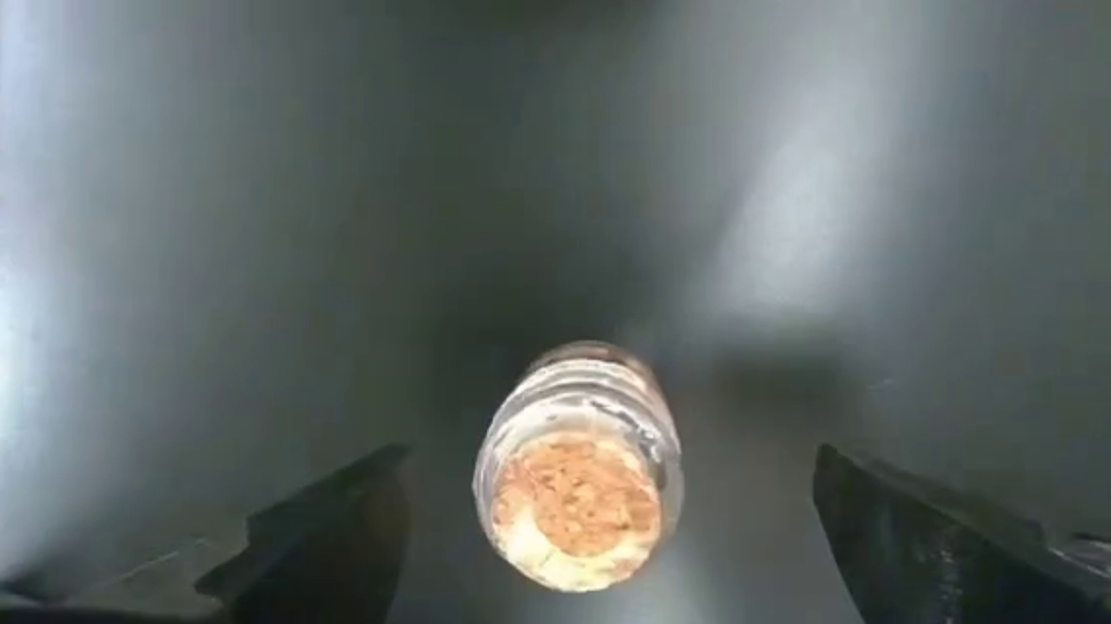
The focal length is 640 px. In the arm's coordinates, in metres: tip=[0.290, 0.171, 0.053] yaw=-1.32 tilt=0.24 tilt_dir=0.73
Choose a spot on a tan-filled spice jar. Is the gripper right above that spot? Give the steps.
Tan-filled spice jar: at (579, 488)
Where the gripper would land: (619, 468)
Error right in the image ~ -0.007 m
Error up in the image ~ -0.002 m
Image right, in the arm's axes = (cos(yaw), sin(yaw)) = (cos(-1.32), sin(-1.32)) = (0.248, -0.969)
Image up, in the arm's axes = (-sin(yaw), cos(yaw)) = (0.969, 0.248)
Move = error right * image right + error up * image up = -0.007 * (0.248, -0.969) + (-0.002) * (0.969, 0.248) = (-0.004, 0.006) m
New position = tip + move = (0.290, 0.171) + (-0.004, 0.006) = (0.286, 0.177) m
Distance to move = sqrt((-0.004)**2 + 0.006**2) = 0.007 m
Lined up (within 0.02 m)? 0.007 < 0.02, so yes
